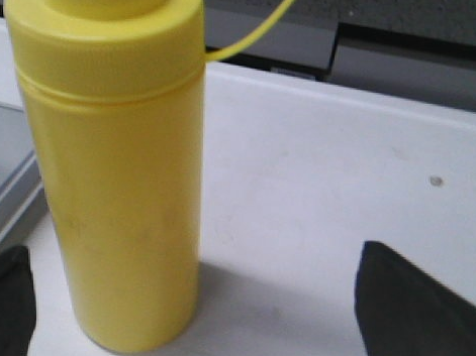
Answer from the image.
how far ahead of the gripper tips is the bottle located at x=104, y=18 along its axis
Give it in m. 0.04 metres.
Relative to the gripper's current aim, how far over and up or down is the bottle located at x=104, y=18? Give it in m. 0.03 metres to the left / 0.06 metres up.
